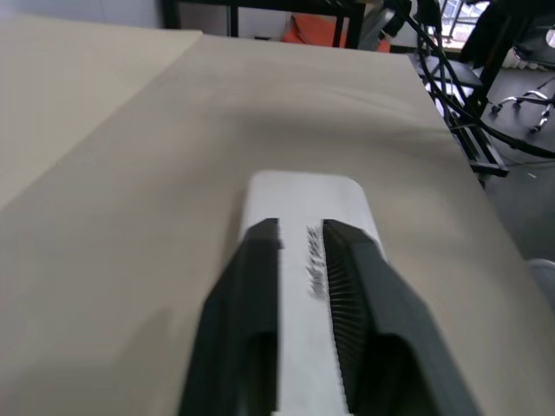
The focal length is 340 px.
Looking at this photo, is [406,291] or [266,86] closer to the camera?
[406,291]

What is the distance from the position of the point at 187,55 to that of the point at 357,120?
303 millimetres

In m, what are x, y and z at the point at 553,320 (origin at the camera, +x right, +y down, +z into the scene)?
(0.158, 0.064, 0.193)

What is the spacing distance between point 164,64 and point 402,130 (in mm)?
340

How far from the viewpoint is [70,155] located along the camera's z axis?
0.305 metres

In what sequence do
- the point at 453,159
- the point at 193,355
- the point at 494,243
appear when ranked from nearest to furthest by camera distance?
the point at 193,355, the point at 494,243, the point at 453,159

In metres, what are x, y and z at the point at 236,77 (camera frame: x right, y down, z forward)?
(-0.055, -0.177, 0.456)

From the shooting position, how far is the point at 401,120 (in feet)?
1.273

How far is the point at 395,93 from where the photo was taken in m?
0.446

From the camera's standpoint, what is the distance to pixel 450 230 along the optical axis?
0.251 metres

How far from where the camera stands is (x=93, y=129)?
341mm

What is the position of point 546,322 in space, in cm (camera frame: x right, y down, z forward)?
(15.3, 6.5, 19.1)

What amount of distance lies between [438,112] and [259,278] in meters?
0.415

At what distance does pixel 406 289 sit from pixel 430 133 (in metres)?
0.347

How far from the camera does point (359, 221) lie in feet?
0.697

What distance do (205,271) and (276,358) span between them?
14.8cm

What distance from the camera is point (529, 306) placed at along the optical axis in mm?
199

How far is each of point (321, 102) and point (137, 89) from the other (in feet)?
0.735

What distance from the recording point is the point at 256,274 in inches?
2.73

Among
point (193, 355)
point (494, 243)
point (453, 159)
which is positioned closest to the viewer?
point (193, 355)

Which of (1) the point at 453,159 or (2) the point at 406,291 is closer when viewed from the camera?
(2) the point at 406,291

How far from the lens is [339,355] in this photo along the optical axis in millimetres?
74
